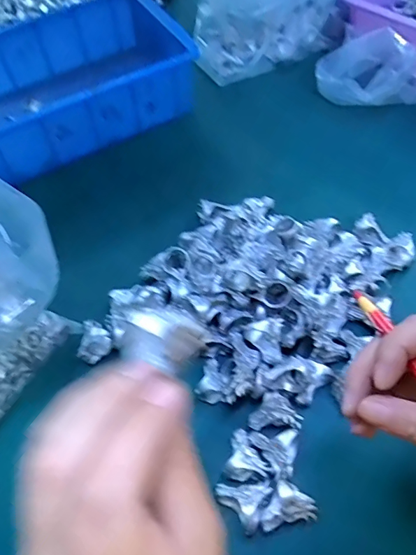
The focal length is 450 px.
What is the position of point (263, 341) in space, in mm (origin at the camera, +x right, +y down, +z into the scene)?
(46, 53, 375)

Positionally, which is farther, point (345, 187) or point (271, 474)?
point (345, 187)

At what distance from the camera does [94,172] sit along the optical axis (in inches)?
21.56

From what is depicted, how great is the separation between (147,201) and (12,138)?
0.533 ft

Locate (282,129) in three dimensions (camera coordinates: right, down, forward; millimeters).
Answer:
(90, -179, 549)

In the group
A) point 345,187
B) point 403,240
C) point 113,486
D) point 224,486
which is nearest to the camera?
point 113,486

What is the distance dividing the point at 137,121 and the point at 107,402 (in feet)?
1.56

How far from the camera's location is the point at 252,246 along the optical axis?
41.1 centimetres

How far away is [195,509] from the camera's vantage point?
16.4cm

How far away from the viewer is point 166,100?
0.56 m

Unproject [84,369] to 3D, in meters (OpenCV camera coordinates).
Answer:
(-0.112, 0.084, 0.404)

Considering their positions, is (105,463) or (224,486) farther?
(224,486)

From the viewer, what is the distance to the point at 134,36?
66.7 centimetres

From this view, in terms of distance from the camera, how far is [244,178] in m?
0.55

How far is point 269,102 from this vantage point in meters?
0.60

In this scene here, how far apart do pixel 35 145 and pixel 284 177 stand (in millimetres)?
293

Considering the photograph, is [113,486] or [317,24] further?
[317,24]

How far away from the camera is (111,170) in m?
0.55

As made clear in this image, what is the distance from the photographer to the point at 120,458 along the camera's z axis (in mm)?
132

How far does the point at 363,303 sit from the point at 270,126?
0.34 meters

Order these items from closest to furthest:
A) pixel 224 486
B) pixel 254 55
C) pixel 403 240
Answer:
pixel 224 486, pixel 403 240, pixel 254 55

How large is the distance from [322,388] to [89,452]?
0.920 ft

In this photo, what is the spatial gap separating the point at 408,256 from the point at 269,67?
1.183 ft
